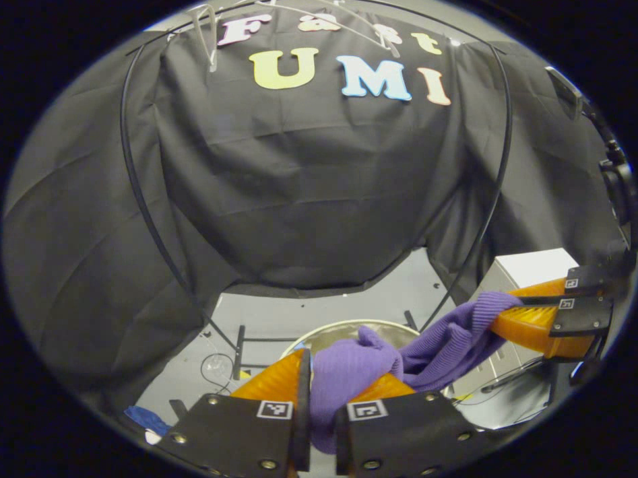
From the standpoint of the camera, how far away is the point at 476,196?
84.7 cm

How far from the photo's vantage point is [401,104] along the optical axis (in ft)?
2.159

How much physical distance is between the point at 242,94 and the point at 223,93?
76 millimetres

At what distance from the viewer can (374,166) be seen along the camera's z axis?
76.1 centimetres

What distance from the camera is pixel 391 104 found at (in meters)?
0.662

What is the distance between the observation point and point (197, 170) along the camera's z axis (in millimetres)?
750

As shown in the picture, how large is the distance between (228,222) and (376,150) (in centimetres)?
68.6

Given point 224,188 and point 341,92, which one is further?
point 224,188

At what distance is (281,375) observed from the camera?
8.5cm

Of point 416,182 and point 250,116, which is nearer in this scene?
point 250,116

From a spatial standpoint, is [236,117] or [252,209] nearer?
[236,117]

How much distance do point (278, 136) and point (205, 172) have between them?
34.6cm

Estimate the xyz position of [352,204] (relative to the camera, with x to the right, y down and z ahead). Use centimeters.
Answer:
(13.1, -15.6, 83.8)

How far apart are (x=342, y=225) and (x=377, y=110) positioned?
0.562 metres

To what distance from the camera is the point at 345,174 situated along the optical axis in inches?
30.38

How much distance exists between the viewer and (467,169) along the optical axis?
80.9 cm

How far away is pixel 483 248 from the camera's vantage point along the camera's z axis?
3.447 feet

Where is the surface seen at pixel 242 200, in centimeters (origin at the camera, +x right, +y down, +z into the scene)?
(-31.3, -18.0, 82.7)

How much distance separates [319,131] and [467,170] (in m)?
0.728

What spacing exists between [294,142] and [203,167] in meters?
0.392

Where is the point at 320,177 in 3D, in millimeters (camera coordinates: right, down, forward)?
(6, -264, 783)
